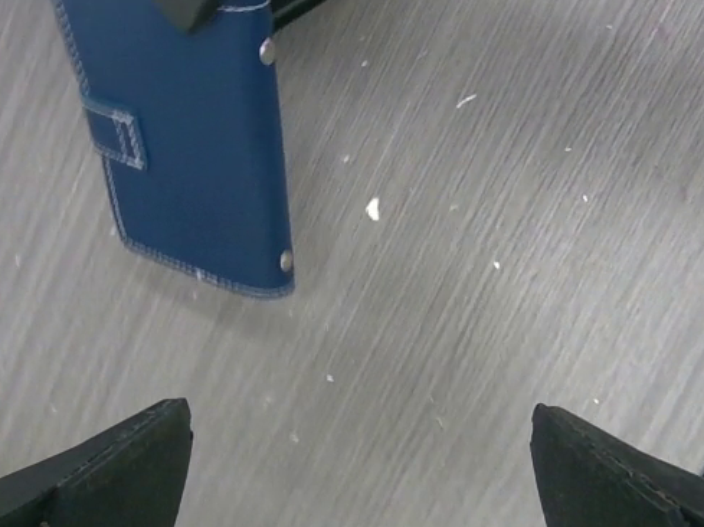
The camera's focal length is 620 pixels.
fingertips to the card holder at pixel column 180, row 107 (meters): 0.113
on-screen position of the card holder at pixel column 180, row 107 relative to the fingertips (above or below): above
